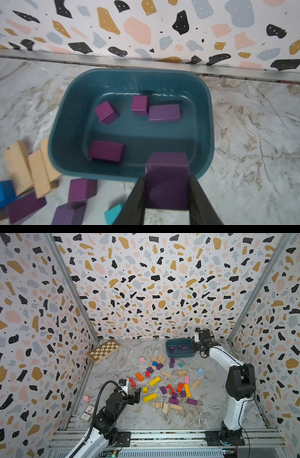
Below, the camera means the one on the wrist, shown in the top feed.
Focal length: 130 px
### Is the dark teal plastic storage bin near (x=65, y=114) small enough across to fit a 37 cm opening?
yes

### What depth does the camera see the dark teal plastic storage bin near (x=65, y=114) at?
about 21.6 cm

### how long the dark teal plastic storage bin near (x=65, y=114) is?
about 24.4 cm

